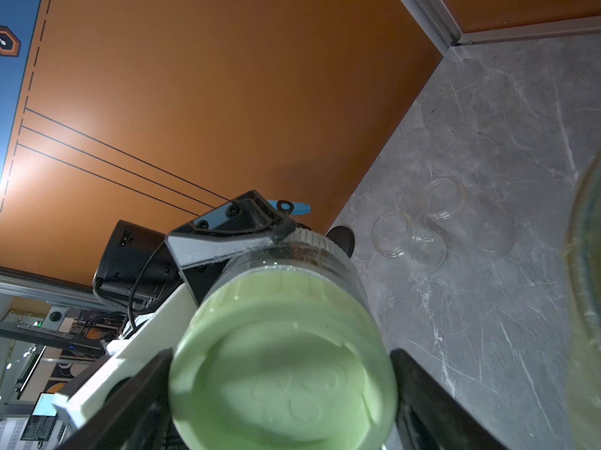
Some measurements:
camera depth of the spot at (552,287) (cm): 37.2
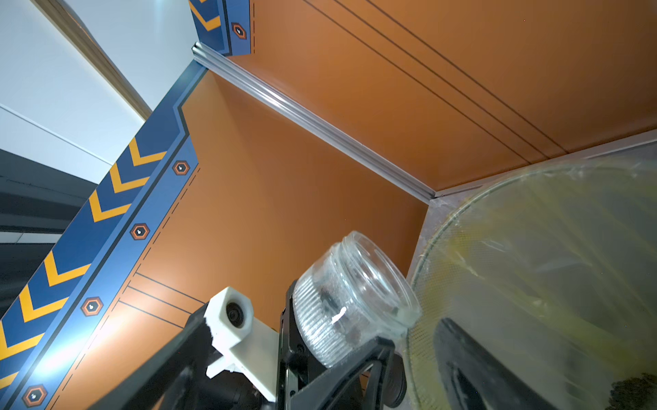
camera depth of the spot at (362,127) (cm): 74.0
